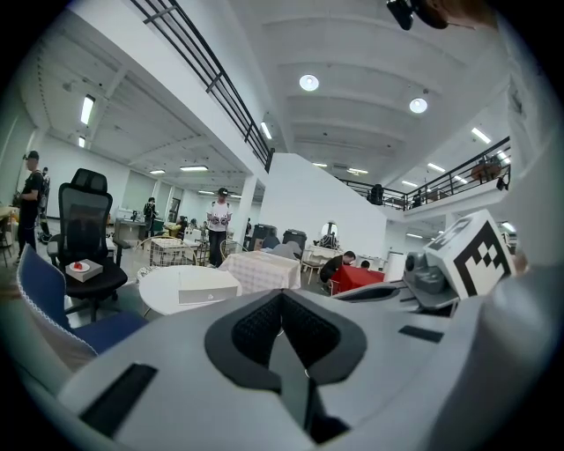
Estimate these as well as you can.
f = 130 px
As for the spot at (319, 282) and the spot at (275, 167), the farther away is the spot at (275, 167).
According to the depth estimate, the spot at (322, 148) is 21.5 ft from the camera.
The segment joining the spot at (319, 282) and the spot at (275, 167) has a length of 12.3 ft.
